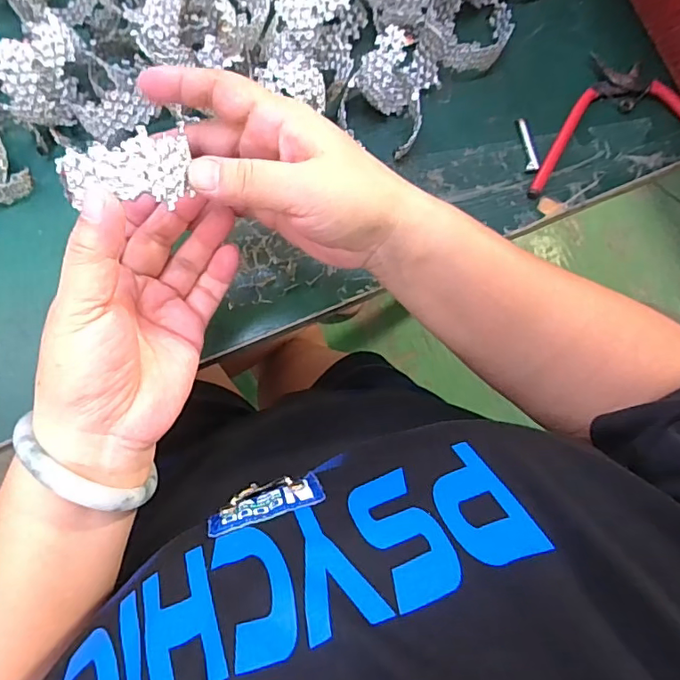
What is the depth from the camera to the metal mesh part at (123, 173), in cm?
21.4
